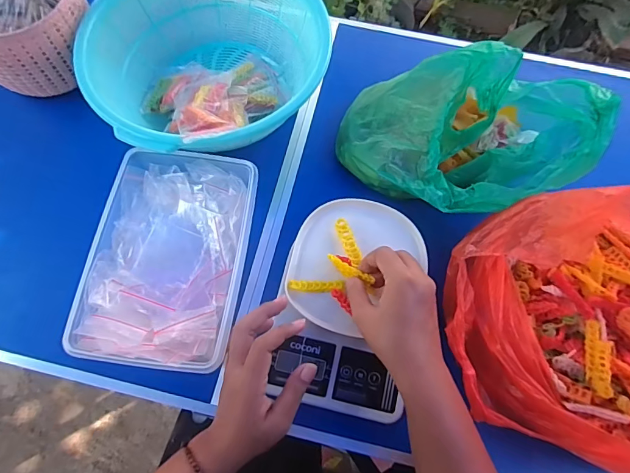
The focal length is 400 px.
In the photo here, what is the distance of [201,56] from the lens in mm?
606

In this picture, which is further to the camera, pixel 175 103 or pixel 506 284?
pixel 175 103

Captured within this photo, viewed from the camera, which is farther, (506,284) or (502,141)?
(502,141)

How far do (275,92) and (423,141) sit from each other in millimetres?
220

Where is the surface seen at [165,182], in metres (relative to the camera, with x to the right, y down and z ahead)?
(-0.174, -0.063, 0.470)

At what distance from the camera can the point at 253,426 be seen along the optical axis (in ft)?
1.184

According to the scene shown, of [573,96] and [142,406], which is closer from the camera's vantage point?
[573,96]

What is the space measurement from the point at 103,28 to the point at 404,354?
0.543 meters

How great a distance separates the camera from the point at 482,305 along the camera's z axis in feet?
1.387

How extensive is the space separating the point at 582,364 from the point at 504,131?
0.943 ft

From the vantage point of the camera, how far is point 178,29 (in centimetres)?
59.6

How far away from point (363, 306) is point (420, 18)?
1.412 meters

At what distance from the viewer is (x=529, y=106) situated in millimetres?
515

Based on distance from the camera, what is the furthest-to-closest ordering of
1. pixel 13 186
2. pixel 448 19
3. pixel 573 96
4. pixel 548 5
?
pixel 448 19 > pixel 548 5 > pixel 13 186 > pixel 573 96

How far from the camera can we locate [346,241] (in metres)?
0.452

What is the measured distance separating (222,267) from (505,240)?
30.0 centimetres

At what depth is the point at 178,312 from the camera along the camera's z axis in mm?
419

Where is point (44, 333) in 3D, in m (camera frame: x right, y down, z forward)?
(-0.314, 0.112, 0.468)

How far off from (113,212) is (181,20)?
0.327 m

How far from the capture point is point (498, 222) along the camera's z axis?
428 millimetres

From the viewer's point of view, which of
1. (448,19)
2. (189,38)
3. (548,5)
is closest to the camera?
(189,38)

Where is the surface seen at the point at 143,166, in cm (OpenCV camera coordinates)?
(-20.3, -8.3, 47.6)

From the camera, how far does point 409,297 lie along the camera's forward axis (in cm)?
36.2
